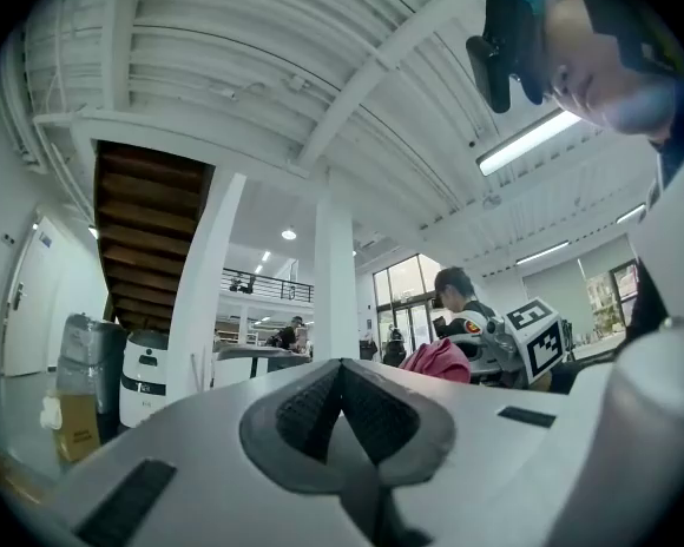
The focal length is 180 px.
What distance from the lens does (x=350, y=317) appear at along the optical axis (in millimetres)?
1140

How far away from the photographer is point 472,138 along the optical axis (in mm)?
1137

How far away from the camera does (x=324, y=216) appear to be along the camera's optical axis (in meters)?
1.405

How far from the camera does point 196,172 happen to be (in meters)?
1.167

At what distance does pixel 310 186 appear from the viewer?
4.685 ft

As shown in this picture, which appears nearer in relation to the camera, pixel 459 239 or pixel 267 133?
pixel 267 133

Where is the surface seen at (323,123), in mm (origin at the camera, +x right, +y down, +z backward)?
(-125, -1059, -1026)

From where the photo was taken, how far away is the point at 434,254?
274.3cm

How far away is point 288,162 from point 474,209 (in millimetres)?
2150

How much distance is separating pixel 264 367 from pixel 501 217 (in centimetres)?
348.5

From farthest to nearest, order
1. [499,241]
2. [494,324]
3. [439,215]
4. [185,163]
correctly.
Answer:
[499,241]
[439,215]
[185,163]
[494,324]

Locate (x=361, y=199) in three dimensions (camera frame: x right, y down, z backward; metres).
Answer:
(0.200, -0.752, -1.731)

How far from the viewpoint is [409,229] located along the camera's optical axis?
226.1cm

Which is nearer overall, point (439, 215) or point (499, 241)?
point (439, 215)

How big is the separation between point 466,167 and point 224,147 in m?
2.174

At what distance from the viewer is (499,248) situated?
2.957 metres

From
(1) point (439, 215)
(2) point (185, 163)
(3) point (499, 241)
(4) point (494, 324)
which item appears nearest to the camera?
(4) point (494, 324)

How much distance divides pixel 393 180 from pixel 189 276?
6.315 feet

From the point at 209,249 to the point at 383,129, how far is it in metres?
1.596

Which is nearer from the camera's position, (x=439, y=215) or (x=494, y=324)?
(x=494, y=324)

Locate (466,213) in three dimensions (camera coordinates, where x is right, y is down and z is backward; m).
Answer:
(1.573, -0.749, -1.931)

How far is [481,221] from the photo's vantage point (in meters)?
2.235

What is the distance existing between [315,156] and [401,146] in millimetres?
760
